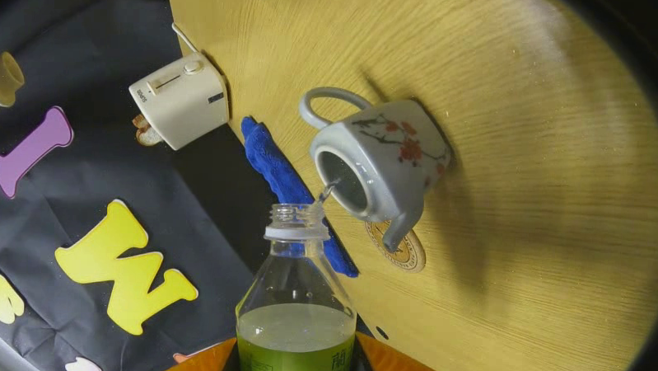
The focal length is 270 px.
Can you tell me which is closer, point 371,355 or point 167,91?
point 371,355

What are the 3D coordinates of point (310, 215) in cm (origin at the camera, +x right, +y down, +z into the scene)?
(-0.8, 1.5, 11.1)

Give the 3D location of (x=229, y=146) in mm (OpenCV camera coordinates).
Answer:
(-228, -111, 574)

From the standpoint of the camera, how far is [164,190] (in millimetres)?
501

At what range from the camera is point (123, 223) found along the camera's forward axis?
0.456 m

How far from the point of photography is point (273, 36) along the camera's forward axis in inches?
8.60

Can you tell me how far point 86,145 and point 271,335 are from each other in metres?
0.665

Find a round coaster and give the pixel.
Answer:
[400,247]

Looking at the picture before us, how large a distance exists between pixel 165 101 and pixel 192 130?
4.83 inches

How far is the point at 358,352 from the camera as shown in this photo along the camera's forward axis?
10.0 centimetres

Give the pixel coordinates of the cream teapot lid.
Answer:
(2, 78)

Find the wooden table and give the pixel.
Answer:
(506, 78)

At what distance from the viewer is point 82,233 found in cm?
40.6

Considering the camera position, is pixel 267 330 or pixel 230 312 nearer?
pixel 267 330

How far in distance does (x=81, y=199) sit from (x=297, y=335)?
65.6cm

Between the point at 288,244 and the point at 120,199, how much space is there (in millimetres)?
573

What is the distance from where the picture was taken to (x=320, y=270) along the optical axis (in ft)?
0.352

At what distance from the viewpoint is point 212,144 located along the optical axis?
22.00 inches

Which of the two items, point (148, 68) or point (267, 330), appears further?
point (148, 68)

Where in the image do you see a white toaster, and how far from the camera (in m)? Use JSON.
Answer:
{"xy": [180, 99], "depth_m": 0.347}

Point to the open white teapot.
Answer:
(384,161)

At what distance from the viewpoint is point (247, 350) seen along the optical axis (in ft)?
0.285

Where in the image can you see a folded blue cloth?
[283,177]
